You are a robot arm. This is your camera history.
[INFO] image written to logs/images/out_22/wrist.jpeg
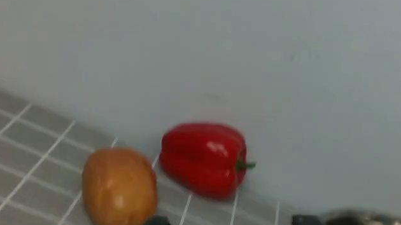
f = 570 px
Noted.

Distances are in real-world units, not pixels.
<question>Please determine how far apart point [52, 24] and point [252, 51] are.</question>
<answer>18.1 centimeters</answer>
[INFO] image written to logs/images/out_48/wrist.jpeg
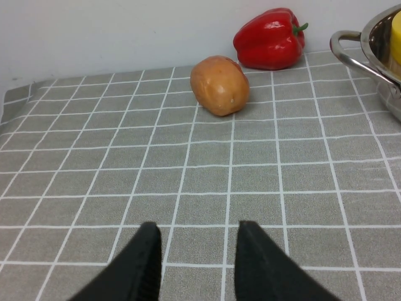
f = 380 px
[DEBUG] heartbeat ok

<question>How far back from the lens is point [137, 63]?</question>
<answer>53.2 centimeters</answer>
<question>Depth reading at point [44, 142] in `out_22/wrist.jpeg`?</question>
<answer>51.7 centimeters</answer>
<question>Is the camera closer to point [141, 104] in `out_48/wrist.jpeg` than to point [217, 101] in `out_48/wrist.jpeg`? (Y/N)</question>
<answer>N</answer>
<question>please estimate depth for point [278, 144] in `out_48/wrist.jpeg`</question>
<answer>36.9 centimeters</answer>
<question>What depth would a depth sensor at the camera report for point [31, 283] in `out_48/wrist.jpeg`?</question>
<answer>27.9 centimeters</answer>
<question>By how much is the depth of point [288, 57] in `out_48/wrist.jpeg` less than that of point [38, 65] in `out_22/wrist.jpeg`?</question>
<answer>7.5 centimeters</answer>
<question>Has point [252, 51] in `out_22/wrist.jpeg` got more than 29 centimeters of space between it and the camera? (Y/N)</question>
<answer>Y</answer>
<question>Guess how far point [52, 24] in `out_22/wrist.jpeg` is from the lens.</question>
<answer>52.2 centimeters</answer>
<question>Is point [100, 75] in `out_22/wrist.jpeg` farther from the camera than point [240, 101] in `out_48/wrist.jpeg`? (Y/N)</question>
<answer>Y</answer>
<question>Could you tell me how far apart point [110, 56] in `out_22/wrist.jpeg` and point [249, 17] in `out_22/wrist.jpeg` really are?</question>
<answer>13.3 centimeters</answer>
